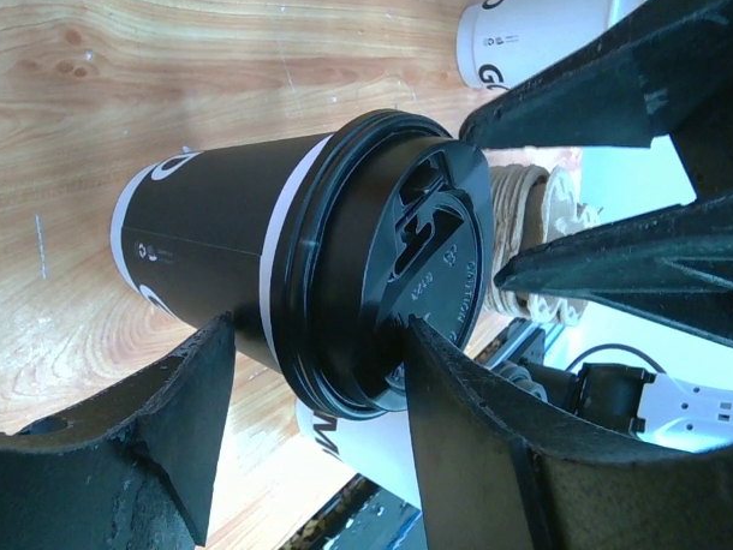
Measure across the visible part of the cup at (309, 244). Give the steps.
Real span ≈ 7.7 cm
Edge pixels: (240, 348), (397, 112)
Span in the image = sqrt((397 - 240)^2 + (348 - 112)^2) = 283 px
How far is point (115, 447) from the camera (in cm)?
6.3
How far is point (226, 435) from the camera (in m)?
0.26
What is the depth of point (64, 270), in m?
0.19
